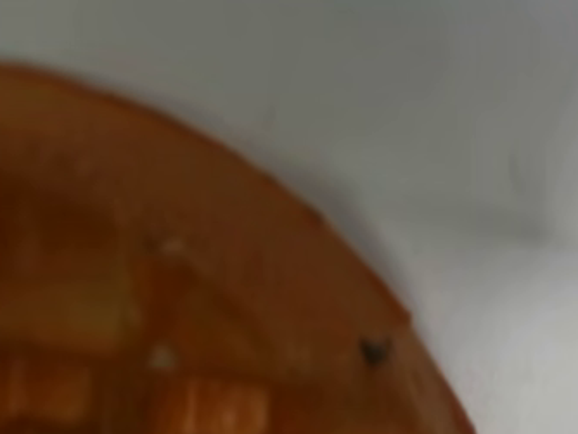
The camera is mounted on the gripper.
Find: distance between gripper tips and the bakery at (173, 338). about 0.010 meters
